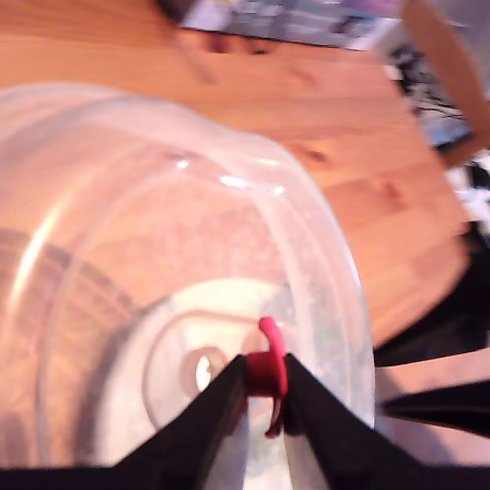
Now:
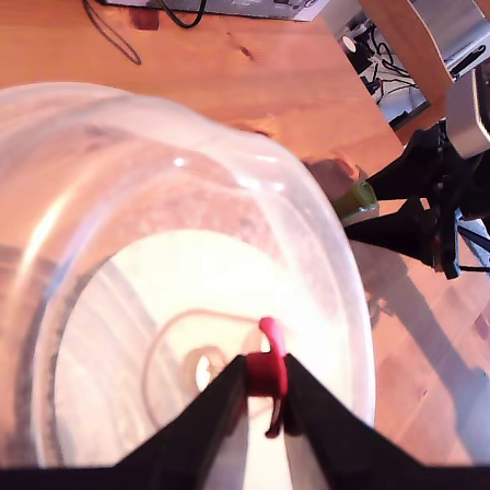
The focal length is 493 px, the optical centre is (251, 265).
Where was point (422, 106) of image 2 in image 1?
[466, 136]
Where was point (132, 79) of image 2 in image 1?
[201, 97]
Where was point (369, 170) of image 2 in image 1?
[417, 195]
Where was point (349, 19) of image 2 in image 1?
[397, 48]
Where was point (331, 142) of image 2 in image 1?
[381, 166]
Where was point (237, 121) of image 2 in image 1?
[296, 142]
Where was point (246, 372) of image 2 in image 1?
on the gripper
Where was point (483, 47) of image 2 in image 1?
out of view
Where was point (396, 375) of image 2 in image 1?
hidden
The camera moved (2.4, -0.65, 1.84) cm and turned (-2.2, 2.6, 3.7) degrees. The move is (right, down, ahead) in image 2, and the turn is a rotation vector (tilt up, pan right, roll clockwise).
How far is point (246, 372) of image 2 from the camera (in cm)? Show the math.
Same point in image 1: it moves with the camera, so can't triangulate
Estimated depth ~ 12.0 cm
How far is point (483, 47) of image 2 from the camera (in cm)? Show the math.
Same point in image 1: out of view, so can't triangulate
Estimated depth ~ 173.2 cm
